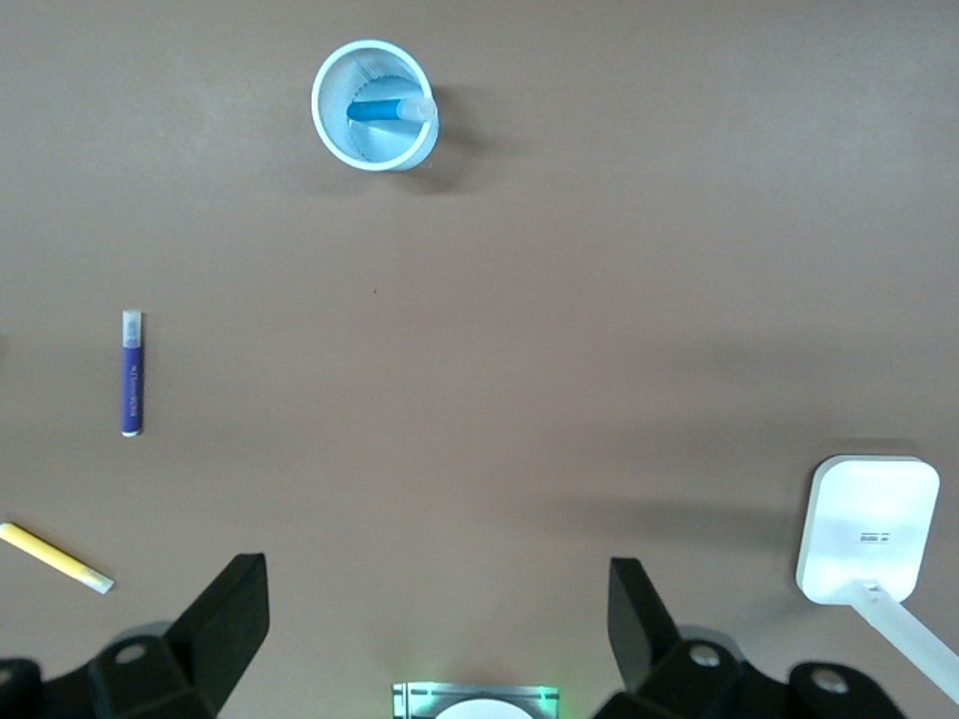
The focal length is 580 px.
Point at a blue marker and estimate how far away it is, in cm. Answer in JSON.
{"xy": [131, 412], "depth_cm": 58.4}
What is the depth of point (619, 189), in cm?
52.5
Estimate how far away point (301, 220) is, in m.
0.54
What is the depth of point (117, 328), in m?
0.57
